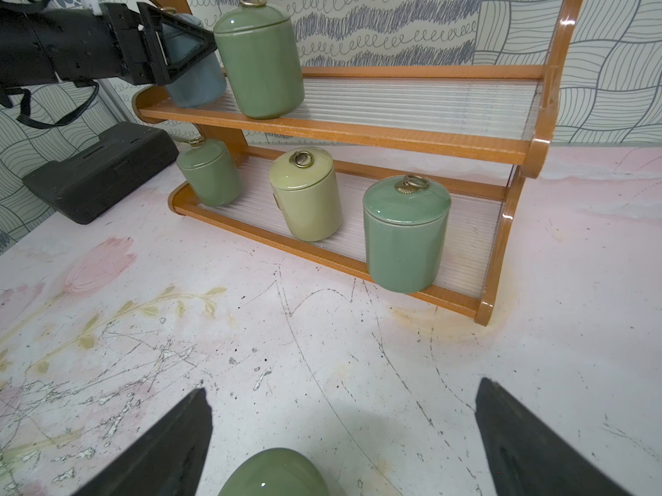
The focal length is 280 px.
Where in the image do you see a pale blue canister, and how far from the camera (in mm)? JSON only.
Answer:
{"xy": [195, 85], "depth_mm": 353}

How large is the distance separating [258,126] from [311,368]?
23.9 centimetres

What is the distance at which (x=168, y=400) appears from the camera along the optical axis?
11.55 inches

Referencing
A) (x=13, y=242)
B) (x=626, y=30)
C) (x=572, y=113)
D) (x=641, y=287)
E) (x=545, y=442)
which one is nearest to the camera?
(x=545, y=442)

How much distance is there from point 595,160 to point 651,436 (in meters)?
0.340

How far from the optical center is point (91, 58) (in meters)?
0.282

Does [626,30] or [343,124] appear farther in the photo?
[626,30]

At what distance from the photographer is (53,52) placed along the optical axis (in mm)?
264

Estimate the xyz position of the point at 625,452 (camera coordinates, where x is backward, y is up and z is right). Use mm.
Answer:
(-197, -139, 215)

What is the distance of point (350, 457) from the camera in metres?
0.231

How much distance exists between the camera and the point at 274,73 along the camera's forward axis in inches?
10.37

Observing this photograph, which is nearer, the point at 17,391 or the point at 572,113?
the point at 17,391

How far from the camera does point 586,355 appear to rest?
23.9 cm

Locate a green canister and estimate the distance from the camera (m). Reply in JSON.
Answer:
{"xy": [275, 472], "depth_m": 0.167}

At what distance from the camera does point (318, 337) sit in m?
0.302

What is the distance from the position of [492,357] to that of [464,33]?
40.6cm

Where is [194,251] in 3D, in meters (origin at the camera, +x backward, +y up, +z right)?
(-0.430, -0.004, -0.205)

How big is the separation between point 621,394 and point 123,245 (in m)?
0.642

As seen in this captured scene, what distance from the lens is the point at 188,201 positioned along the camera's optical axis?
1.594 ft
